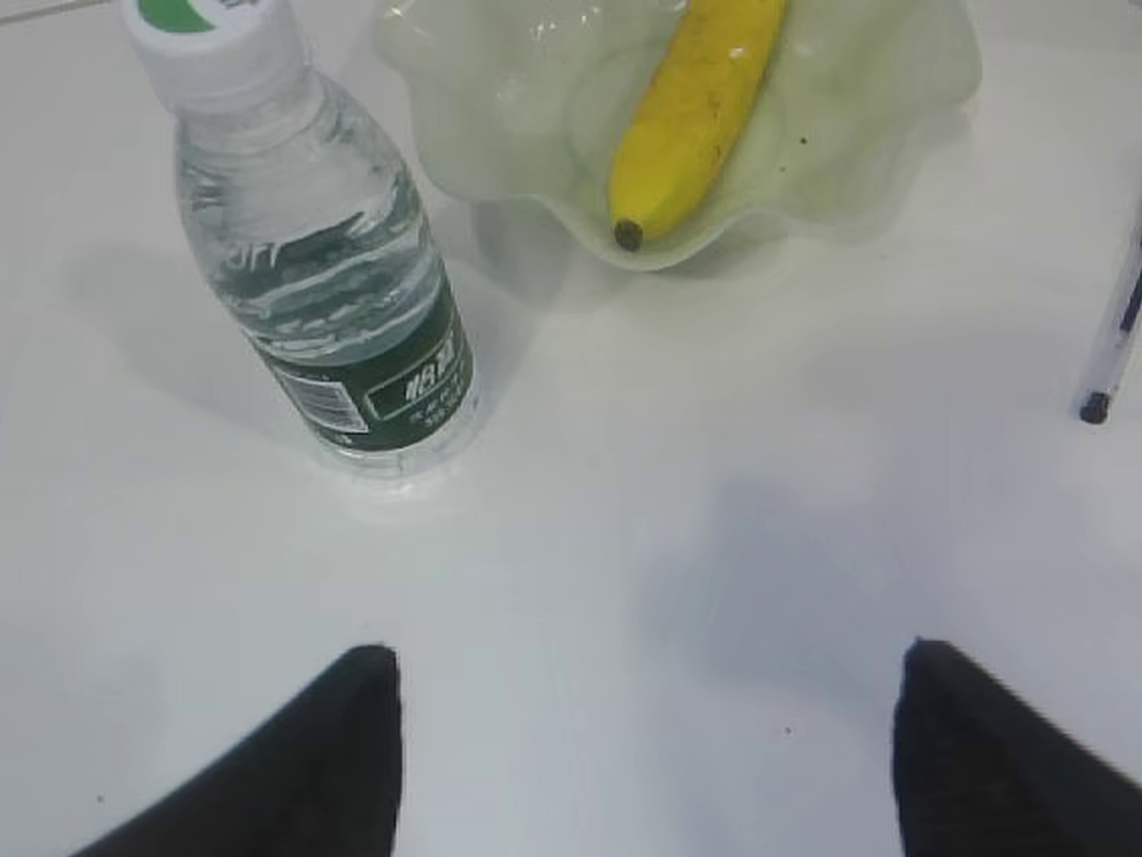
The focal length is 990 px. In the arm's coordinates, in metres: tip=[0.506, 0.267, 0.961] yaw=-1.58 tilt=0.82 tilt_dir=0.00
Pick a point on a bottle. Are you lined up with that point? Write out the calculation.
Bottle: pixel (306, 223)
Going straight down, the gripper lands at: (637, 846)
Gap right in the picture ≈ -0.080 m
Gap up in the picture ≈ 0.125 m
Picture right, in the arm's axes = (cos(yaw), sin(yaw)) = (cos(-1.58), sin(-1.58)) = (-0.009, -1.000)
Picture up, in the arm's axes = (-sin(yaw), cos(yaw)) = (1.000, -0.009)
Move = gap right × picture right + gap up × picture up = -0.080 × (-0.009, -1.000) + 0.125 × (1.000, -0.009) = (0.126, 0.079) m
Goal = tip + move = (0.506, 0.267) + (0.126, 0.079) = (0.632, 0.346) m
Length of the move = √(0.126² + 0.079²) = 0.149 m
Lined up (within 0.02 m)? 0.149 ≥ 0.02, so no
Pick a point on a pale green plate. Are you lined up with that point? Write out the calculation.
Pale green plate: pixel (526, 85)
Going straight down, the gripper lands at: (637, 846)
Gap right in the picture ≈ -0.050 m
Gap up in the picture ≈ 0.296 m
Picture right, in the arm's axes = (cos(yaw), sin(yaw)) = (cos(-1.58), sin(-1.58)) = (-0.009, -1.000)
Picture up, in the arm's axes = (-sin(yaw), cos(yaw)) = (1.000, -0.009)
Move = gap right × picture right + gap up × picture up = -0.050 × (-0.009, -1.000) + 0.296 × (1.000, -0.009) = (0.296, 0.047) m
Goal = tip + move = (0.506, 0.267) + (0.296, 0.047) = (0.802, 0.314) m
Length of the move = √(0.296² + 0.047²) = 0.300 m
Lined up (within 0.02 m)? 0.300 ≥ 0.02, so no
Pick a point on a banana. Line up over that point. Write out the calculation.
Banana: pixel (692, 112)
Going straight down, the gripper lands at: (637, 846)
Gap right in the picture ≈ 0.018 m
Gap up in the picture ≈ 0.250 m
Picture right, in the arm's axes = (cos(yaw), sin(yaw)) = (cos(-1.58), sin(-1.58)) = (-0.009, -1.000)
Picture up, in the arm's axes = (-sin(yaw), cos(yaw)) = (1.000, -0.009)
Move = gap right × picture right + gap up × picture up = 0.018 × (-0.009, -1.000) + 0.250 × (1.000, -0.009) = (0.250, -0.020) m
Goal = tip + move = (0.506, 0.267) + (0.250, -0.020) = (0.756, 0.247) m
Length of the move = √(0.250² + (-0.020)²) = 0.251 m
Already lined up (within 0.02 m)? 0.251 ≥ 0.02, so no
